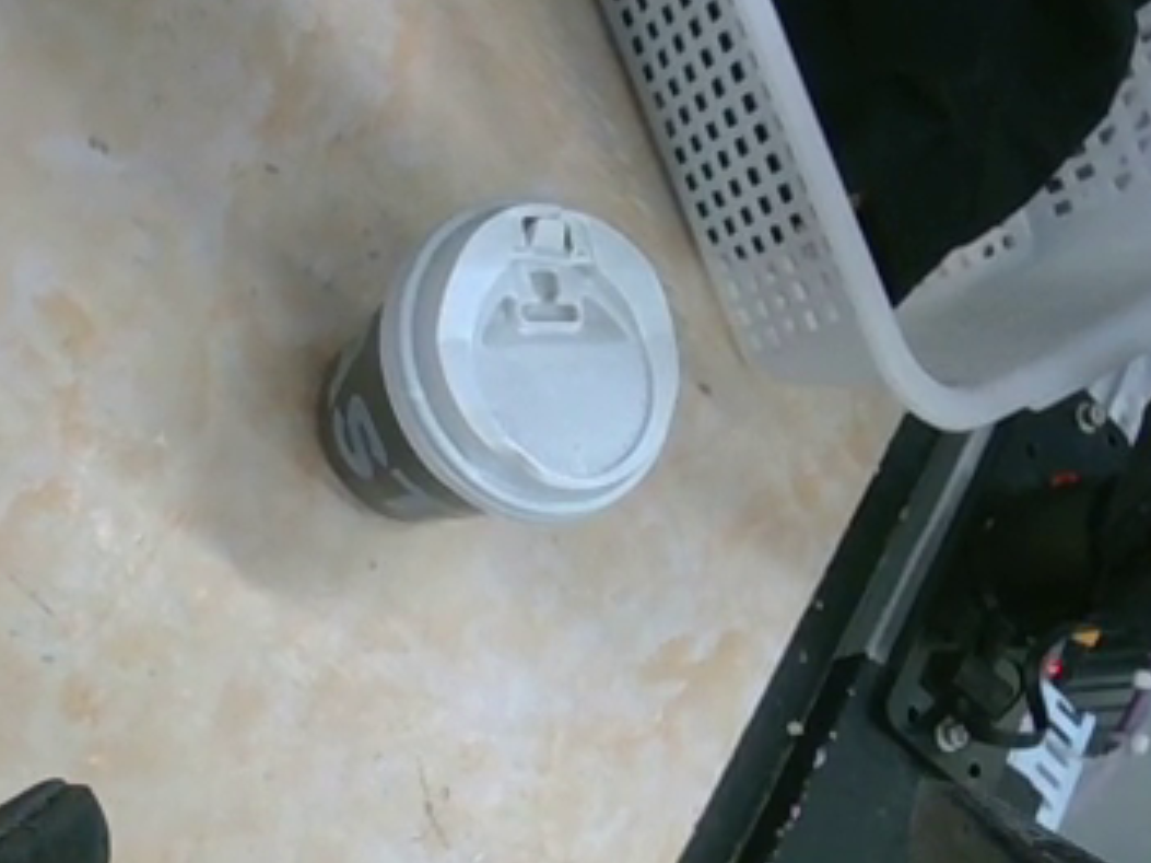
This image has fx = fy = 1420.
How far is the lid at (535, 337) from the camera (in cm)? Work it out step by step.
Physical span ≈ 8.4 cm
Edge pixels: (520, 204), (556, 517)
Span in the image = sqrt((556 - 520)^2 + (517 - 204)^2) = 315 px
Depth = focal length * physical span / span in the image = 1420 * 8.4 / 315 = 37.9 cm
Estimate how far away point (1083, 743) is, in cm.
62.6
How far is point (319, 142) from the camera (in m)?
0.470
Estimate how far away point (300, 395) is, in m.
0.458
